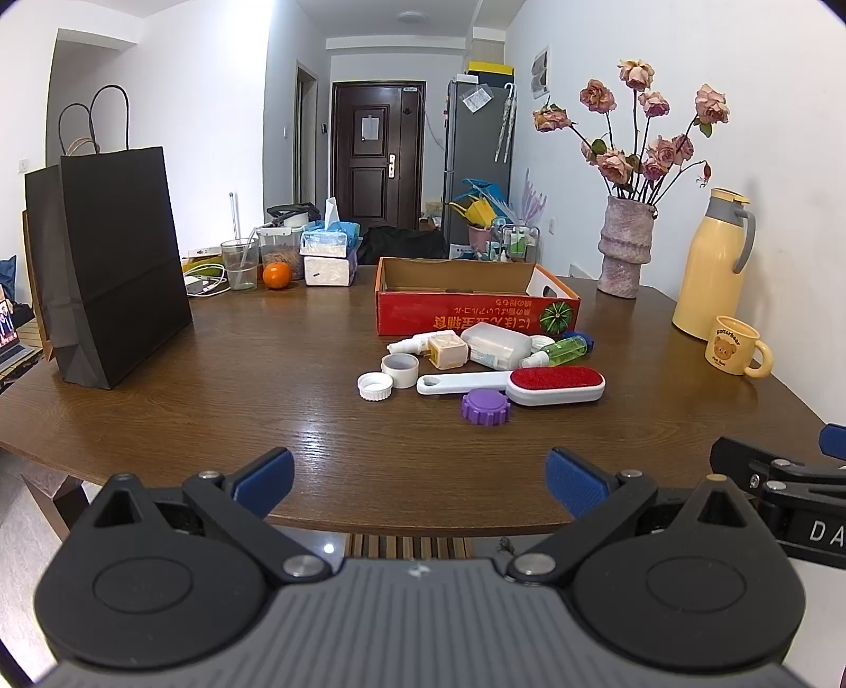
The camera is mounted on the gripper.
Q: Of the left or right border of the picture, which does the green spray bottle near 561,349 sit away from?
A: left
Q: In a right-to-left scan of the image, is the yellow thermos met after or before the midpoint?
A: before
Q: Turn the picture a quarter turn counterclockwise: would the white spray bottle near 415,343 be below or above the green spray bottle near 561,349?
A: below
